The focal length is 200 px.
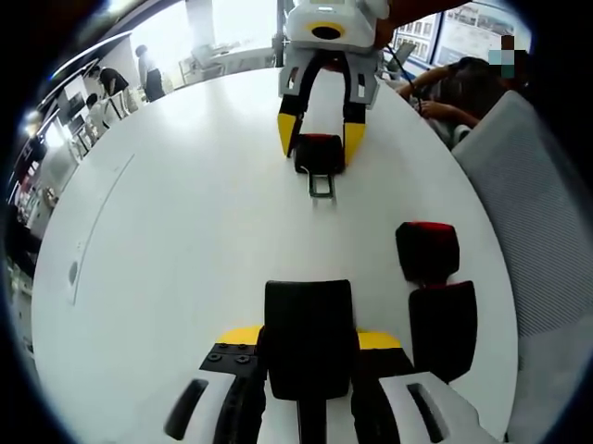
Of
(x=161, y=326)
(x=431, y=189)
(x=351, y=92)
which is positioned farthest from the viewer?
(x=431, y=189)

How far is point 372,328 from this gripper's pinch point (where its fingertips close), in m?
0.044

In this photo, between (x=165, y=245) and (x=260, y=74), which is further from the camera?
(x=260, y=74)

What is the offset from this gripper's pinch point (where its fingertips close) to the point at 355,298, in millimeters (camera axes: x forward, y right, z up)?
(18, 32, 14)

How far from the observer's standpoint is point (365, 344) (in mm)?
81

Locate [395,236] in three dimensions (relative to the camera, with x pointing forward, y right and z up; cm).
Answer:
(15.9, 7.7, 0.0)

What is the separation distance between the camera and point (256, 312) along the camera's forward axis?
0.421ft

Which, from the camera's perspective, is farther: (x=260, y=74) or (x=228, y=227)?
(x=260, y=74)

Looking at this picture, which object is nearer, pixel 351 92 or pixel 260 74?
pixel 351 92

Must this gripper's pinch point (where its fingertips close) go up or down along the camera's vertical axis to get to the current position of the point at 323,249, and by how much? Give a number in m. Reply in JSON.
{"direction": "up", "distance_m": 0.049}

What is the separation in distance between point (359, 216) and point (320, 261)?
0.180 feet

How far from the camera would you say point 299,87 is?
16.0 centimetres

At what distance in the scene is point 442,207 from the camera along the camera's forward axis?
178 millimetres

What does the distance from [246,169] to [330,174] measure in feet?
0.292

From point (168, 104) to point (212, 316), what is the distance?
59.1cm

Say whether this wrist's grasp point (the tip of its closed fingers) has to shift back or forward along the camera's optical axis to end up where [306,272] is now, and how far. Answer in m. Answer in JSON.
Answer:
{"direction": "forward", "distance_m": 0.028}

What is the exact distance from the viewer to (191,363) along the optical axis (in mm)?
106

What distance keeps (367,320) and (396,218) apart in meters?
0.096

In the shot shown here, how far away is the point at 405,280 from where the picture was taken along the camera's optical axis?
140 millimetres

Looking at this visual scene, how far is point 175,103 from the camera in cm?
35.4

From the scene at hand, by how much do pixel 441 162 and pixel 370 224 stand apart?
17.8 centimetres

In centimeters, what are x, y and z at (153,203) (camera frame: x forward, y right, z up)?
(17.7, -18.0, 3.9)

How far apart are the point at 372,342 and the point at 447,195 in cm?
20.0

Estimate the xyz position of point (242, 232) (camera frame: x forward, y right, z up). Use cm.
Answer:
(15.9, -5.4, 0.3)

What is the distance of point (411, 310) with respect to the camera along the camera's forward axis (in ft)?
0.393

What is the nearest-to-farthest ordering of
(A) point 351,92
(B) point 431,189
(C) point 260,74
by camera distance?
1. (A) point 351,92
2. (B) point 431,189
3. (C) point 260,74

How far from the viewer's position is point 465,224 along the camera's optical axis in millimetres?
169
